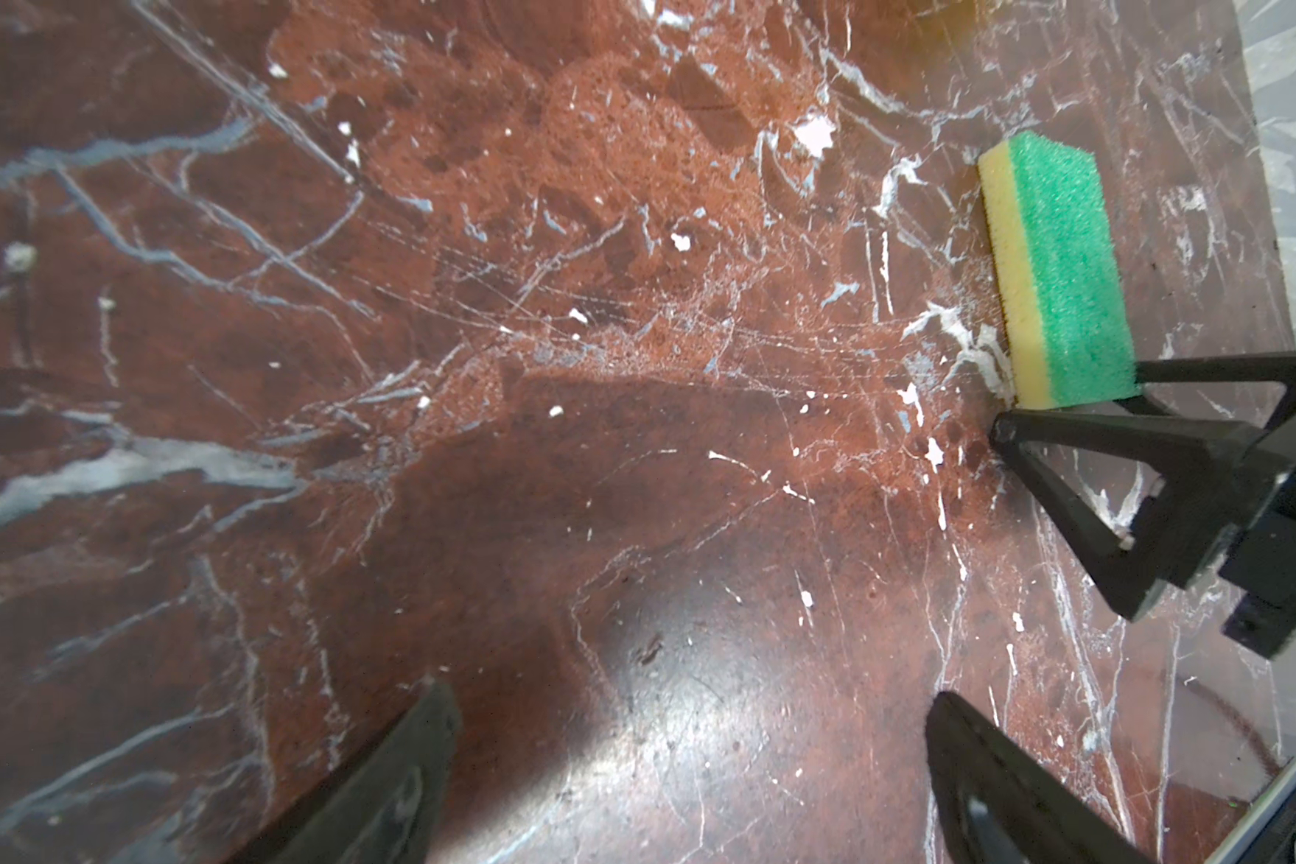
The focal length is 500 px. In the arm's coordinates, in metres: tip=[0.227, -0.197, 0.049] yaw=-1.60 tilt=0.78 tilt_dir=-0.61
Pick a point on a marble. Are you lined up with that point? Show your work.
Marble: pixel (495, 373)
Going straight down, the gripper lands at: (612, 667)
Offset right in the image ≈ -0.033 m
Offset up in the image ≈ 0.070 m
Image right, in the arm's axes = (cos(yaw), sin(yaw)) = (cos(-1.60), sin(-1.60)) = (-0.029, -1.000)
Image up, in the arm's axes = (-sin(yaw), cos(yaw)) = (1.000, -0.029)
Move = offset right · image right + offset up · image up = -0.033 · (-0.029, -1.000) + 0.070 · (1.000, -0.029) = (0.071, 0.031) m
New position = tip + move = (0.227, -0.197) + (0.071, 0.031) = (0.298, -0.166) m
Length of the move = √(0.071² + 0.031²) = 0.077 m
Lined up (within 0.02 m)? 0.077 ≥ 0.02, so no
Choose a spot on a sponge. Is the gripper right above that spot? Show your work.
Sponge: pixel (1051, 234)
Going straight down, the gripper lands at: (612, 667)
Offset right in the image ≈ 0.195 m
Offset up in the image ≈ 0.155 m
Image right, in the arm's axes = (cos(yaw), sin(yaw)) = (cos(-1.60), sin(-1.60)) = (-0.029, -1.000)
Image up, in the arm's axes = (-sin(yaw), cos(yaw)) = (1.000, -0.029)
Move = offset right · image right + offset up · image up = 0.195 · (-0.029, -1.000) + 0.155 · (1.000, -0.029) = (0.149, -0.199) m
New position = tip + move = (0.227, -0.197) + (0.149, -0.199) = (0.376, -0.396) m
Length of the move = √(0.149² + (-0.199)²) = 0.249 m
Lined up (within 0.02 m)? 0.249 ≥ 0.02, so no
